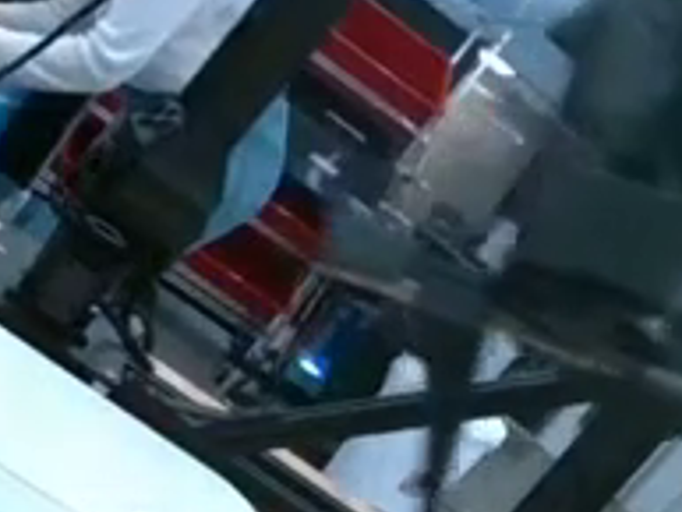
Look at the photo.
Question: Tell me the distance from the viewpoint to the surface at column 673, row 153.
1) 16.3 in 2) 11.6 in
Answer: 1

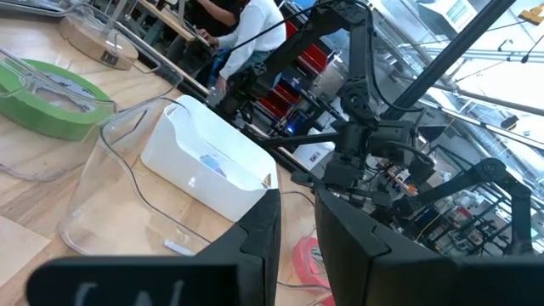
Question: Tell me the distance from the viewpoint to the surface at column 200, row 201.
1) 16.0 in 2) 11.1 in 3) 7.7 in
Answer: 1

